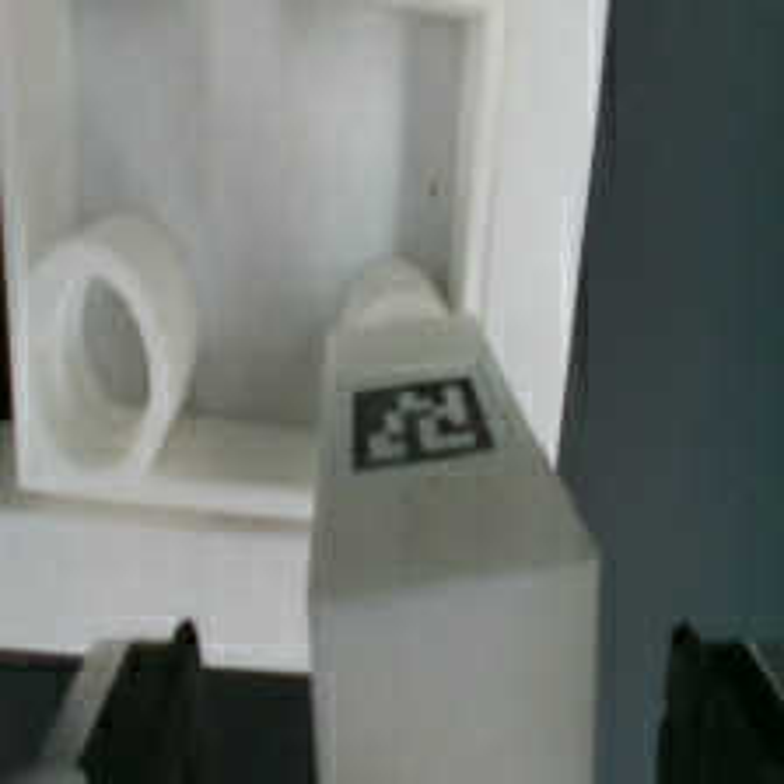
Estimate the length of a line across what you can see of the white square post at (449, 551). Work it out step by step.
True span ≈ 3.1 cm
Opposite edges: (313, 551), (593, 551)
Apparent span = 593 − 313 = 280 px
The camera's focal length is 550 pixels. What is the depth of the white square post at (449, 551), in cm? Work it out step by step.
Distance = focal length × true span / apparent span = 550 × 3.1 / 280 = 6.1 cm
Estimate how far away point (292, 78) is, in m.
0.138
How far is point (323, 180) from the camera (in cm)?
14.2
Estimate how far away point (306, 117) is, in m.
0.140
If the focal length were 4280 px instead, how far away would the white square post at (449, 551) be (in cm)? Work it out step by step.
Distance = focal length × true span / apparent span = 4280 × 3.1 / 280 = 47.4 cm
